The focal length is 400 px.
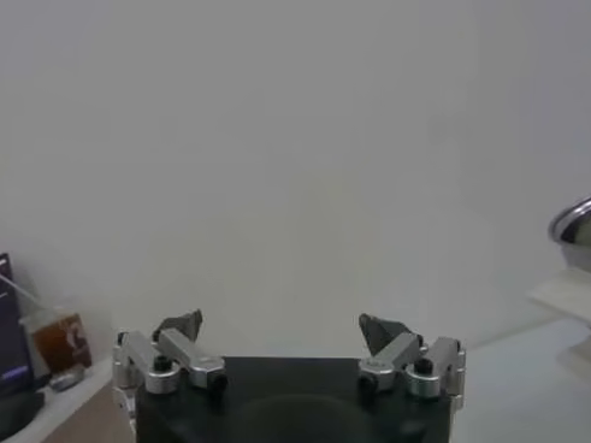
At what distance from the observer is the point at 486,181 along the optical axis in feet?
2.115

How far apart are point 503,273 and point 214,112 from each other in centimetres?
54.3

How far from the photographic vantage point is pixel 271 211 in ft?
2.220

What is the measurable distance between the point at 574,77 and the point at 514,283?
1.060 ft

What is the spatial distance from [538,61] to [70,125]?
784 mm

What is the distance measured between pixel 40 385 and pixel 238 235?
42.2cm

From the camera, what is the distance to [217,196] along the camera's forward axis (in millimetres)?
683

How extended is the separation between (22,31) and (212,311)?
0.618 m

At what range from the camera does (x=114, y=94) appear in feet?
2.236

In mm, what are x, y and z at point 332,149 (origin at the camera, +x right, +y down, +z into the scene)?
(60, -118, 659)

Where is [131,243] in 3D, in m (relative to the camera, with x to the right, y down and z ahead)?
(-0.301, 0.041, 0.705)

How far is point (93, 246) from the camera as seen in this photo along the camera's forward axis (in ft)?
2.335

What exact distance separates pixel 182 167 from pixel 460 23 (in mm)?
502

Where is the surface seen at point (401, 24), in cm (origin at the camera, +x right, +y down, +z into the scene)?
(16.5, -30.8, 63.3)

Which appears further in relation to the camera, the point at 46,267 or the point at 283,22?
the point at 46,267

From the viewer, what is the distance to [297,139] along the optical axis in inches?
26.04

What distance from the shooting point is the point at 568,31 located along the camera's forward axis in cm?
61.4

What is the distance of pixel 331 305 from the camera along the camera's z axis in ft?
2.243

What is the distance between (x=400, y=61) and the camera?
2.093 feet

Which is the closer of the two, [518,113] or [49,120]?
[518,113]
